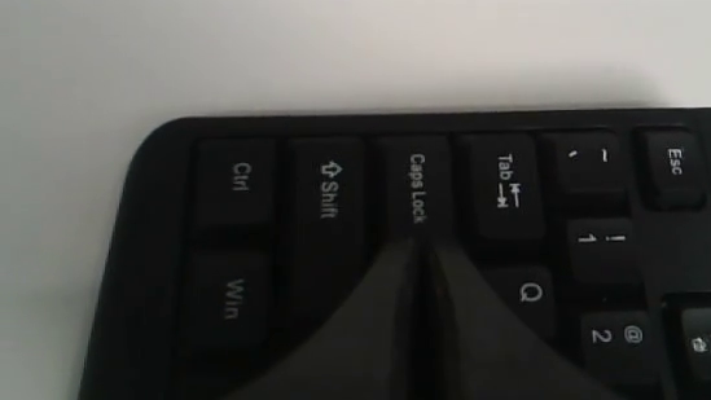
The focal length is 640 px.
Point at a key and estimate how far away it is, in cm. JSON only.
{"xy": [235, 168], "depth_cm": 13.5}
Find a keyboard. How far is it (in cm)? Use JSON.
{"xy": [611, 225], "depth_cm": 13.4}
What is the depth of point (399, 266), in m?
0.100
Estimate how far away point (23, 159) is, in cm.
14.9
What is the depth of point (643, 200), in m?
0.139
